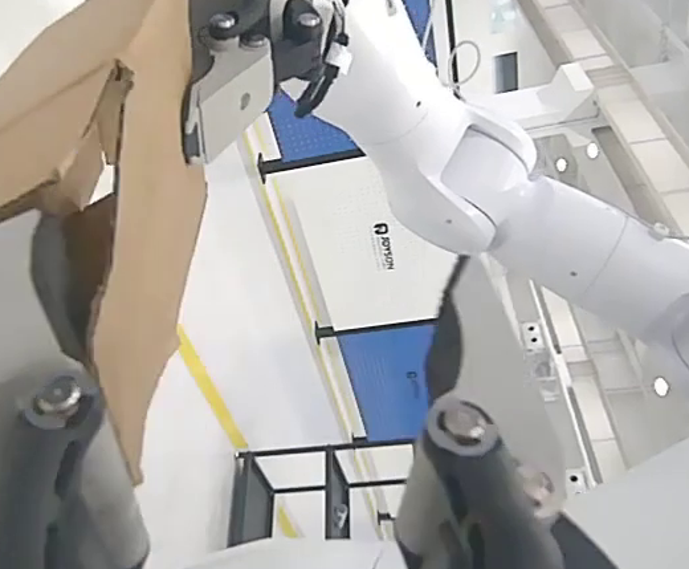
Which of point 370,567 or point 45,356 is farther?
point 370,567

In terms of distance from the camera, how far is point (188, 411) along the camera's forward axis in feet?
7.193

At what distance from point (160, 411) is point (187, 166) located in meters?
1.929

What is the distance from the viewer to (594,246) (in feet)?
1.779

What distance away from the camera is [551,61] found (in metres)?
6.281

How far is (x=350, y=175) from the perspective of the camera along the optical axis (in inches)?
148.60

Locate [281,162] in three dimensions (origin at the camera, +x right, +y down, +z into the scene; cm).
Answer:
(-36.9, -71.1, 369.0)

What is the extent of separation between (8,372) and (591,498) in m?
0.464

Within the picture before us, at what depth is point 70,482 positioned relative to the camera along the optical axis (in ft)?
0.257

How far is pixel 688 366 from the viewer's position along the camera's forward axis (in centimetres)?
56.0

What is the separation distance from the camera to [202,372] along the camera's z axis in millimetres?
2361

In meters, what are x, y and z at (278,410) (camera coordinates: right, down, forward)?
(-0.341, 0.650, 3.286)

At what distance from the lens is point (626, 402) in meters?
5.532

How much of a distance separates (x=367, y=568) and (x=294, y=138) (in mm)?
3312

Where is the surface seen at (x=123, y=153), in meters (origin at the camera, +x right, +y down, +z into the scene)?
(-0.047, -0.028, 0.132)

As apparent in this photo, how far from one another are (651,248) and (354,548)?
1.139 feet

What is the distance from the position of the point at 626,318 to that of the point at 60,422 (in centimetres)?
56.3

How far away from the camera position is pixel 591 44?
6172 mm

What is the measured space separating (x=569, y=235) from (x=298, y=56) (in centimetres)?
37.8
